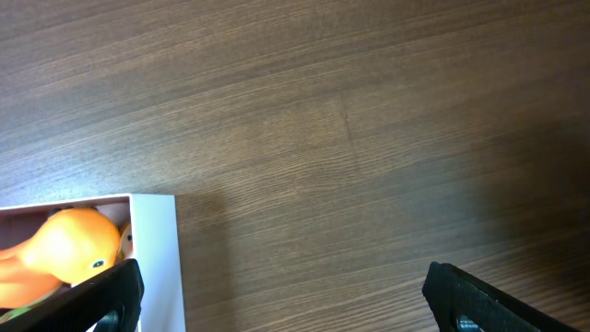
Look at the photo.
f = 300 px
How far laterally do the gripper fingers have to travel to be aligned with the box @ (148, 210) in cm?
left: 13.1 centimetres
